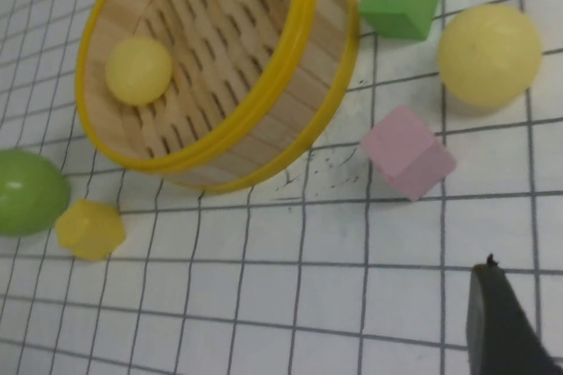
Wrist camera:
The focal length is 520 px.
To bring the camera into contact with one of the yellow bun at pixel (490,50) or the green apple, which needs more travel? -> The green apple
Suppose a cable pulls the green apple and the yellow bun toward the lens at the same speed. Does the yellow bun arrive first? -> Yes
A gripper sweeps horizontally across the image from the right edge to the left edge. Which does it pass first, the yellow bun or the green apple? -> The yellow bun
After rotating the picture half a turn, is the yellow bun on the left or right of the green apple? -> Left
